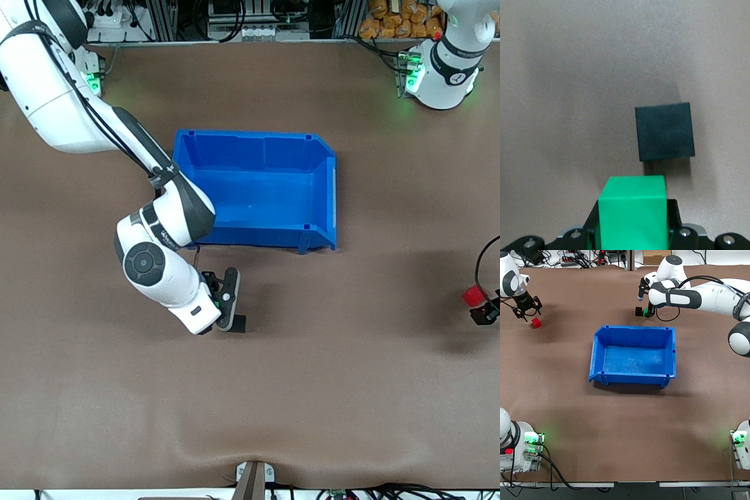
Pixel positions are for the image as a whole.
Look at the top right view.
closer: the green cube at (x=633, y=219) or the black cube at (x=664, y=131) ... the green cube
